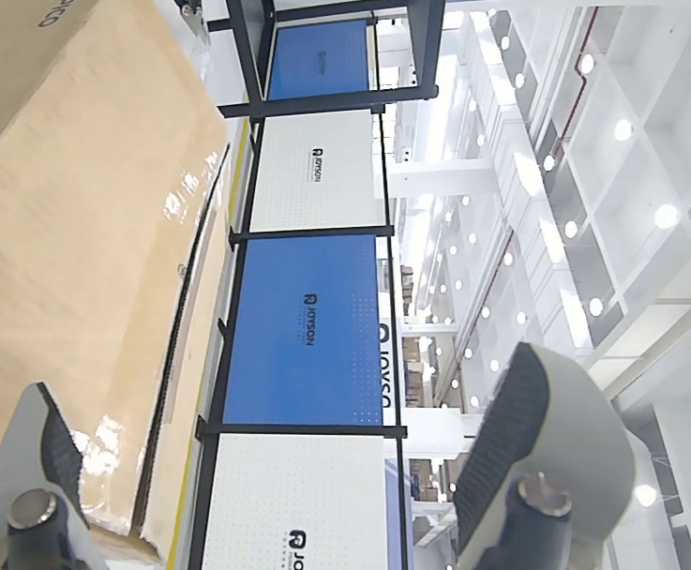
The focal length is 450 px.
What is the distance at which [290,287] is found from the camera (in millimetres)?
2976

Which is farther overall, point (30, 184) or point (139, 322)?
point (139, 322)

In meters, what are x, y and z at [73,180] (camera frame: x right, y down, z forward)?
(-0.127, -0.046, 0.198)

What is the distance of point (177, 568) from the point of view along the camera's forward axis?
2.01m

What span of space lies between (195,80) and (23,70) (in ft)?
0.51

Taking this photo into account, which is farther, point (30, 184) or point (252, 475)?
point (252, 475)

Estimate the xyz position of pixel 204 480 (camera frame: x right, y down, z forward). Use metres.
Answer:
(-0.794, 1.102, 2.293)

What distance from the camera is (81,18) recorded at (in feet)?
0.72

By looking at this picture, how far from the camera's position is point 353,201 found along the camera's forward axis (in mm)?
3302

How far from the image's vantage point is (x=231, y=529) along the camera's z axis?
7.080 ft

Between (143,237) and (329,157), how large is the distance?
3.40 metres

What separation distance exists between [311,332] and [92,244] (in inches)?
103.02

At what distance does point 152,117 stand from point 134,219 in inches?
2.75

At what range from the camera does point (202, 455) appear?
2.37 metres

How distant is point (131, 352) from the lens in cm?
23.3

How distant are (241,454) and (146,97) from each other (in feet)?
8.02

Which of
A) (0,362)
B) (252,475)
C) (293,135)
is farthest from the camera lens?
(293,135)

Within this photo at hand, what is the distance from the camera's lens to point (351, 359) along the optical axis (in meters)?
2.69

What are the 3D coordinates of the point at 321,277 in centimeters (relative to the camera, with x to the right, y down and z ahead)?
(-21.0, 0.6, 300.3)

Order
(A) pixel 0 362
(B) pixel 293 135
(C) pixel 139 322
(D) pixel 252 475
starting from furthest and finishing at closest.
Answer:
1. (B) pixel 293 135
2. (D) pixel 252 475
3. (C) pixel 139 322
4. (A) pixel 0 362

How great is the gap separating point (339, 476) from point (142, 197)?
2.33 meters

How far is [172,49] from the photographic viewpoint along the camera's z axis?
303 millimetres

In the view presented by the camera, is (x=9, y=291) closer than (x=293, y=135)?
Yes
